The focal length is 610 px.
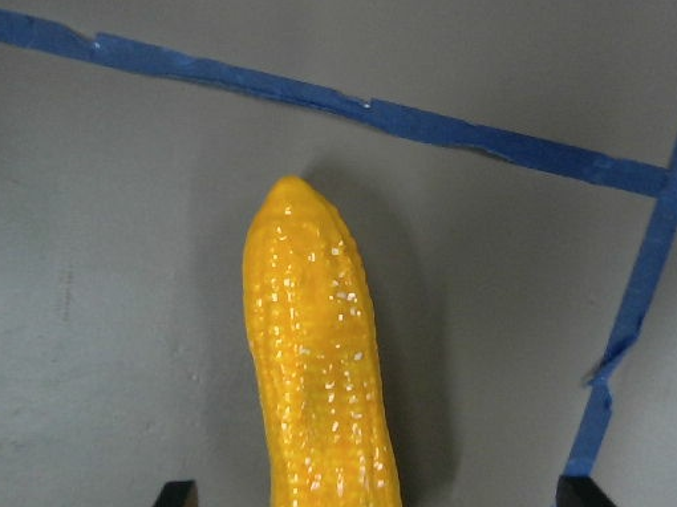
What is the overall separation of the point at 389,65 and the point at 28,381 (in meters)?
0.165

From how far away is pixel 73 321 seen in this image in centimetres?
21.1

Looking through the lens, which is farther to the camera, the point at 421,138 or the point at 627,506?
the point at 627,506

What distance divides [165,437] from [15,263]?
0.080m

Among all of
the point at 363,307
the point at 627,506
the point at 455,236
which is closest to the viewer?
the point at 363,307

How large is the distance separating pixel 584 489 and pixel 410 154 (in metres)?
0.112

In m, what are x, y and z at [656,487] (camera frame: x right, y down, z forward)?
(0.118, 0.087, 0.225)

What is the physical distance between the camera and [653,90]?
198 mm

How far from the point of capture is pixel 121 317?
0.211 meters

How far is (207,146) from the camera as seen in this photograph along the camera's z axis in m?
0.200

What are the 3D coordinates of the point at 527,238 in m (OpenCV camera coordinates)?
(0.064, -0.005, 0.207)

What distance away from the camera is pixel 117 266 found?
207 mm

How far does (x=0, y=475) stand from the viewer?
222mm

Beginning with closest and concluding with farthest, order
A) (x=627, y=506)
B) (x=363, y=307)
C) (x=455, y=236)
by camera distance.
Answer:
(x=363, y=307) → (x=455, y=236) → (x=627, y=506)

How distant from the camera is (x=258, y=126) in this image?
0.653 ft

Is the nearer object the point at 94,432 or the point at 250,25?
the point at 250,25

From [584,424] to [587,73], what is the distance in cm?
12.1

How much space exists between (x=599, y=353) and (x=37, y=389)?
19.9 centimetres

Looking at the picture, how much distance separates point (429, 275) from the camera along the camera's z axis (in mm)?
209

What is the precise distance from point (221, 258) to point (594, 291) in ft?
0.420

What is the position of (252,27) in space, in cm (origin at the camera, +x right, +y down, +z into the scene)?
(-2.7, -7.1, 19.3)

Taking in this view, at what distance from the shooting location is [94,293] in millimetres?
209
